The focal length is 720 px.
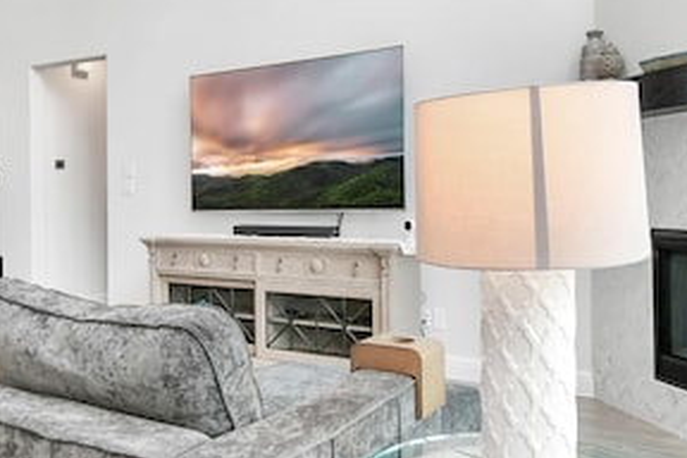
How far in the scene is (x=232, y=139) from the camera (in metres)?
4.89

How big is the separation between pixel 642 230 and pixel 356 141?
3.35 m

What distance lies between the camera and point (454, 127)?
1149 mm

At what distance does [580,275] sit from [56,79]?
4.65 meters

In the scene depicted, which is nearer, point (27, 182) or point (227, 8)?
point (227, 8)

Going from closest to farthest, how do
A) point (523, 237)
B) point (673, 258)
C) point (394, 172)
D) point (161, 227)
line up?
point (523, 237) → point (673, 258) → point (394, 172) → point (161, 227)

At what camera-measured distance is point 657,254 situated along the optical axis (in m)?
3.45

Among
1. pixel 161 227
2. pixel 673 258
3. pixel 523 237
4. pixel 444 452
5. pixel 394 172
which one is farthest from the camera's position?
pixel 161 227

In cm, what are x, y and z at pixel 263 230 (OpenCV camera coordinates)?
(-54, 0, 479)

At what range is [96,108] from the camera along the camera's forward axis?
21.8ft

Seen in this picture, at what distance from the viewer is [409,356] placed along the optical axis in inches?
66.4

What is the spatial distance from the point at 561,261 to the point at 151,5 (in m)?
4.89

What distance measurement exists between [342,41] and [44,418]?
3624 mm

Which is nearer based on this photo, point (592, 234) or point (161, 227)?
point (592, 234)

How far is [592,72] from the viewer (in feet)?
11.6

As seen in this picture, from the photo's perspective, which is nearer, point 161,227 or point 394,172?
point 394,172

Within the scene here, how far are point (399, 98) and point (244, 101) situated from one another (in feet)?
3.70

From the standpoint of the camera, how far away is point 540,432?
3.97ft

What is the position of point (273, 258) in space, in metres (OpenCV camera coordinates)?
(-0.45, 0.18, 4.51)

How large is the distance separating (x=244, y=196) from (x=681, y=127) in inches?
107

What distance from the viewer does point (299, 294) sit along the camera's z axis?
4.50 meters

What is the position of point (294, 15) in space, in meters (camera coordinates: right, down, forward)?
(-0.33, -1.42, 4.69)

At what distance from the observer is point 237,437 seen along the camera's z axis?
121 cm
